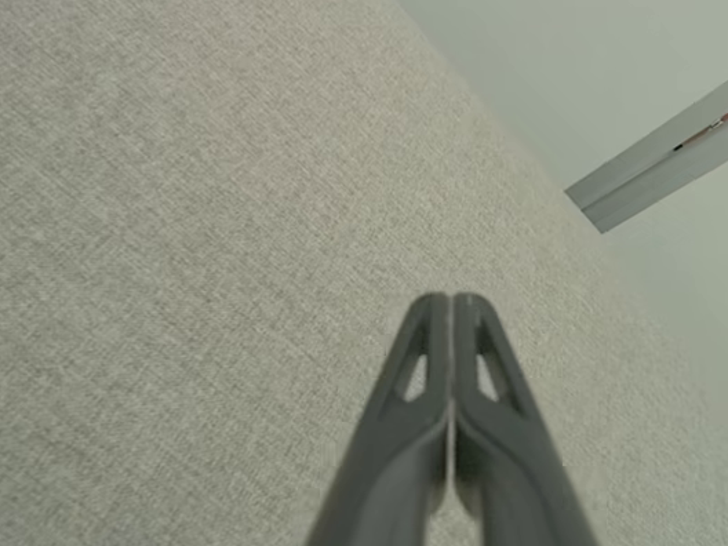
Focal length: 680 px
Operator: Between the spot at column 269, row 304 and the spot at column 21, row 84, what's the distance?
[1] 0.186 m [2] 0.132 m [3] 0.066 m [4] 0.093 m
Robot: 4
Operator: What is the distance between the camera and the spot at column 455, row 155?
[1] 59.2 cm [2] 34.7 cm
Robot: 2
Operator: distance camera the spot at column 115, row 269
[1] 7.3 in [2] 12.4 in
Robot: 1
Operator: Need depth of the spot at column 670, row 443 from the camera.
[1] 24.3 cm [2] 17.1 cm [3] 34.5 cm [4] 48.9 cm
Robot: 3
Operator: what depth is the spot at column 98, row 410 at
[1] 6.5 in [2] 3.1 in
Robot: 1
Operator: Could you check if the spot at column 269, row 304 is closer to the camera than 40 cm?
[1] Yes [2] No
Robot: 1
